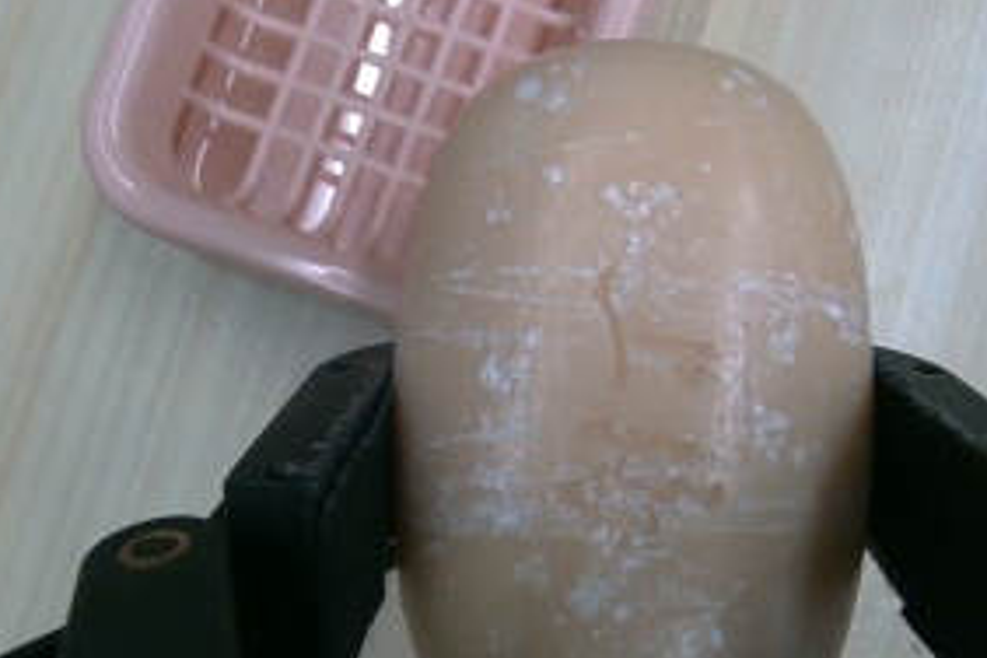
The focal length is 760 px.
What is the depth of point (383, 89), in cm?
15.1
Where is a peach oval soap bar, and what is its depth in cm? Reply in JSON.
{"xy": [635, 334], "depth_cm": 7.3}
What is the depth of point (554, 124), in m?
0.077
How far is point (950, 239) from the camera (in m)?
0.160
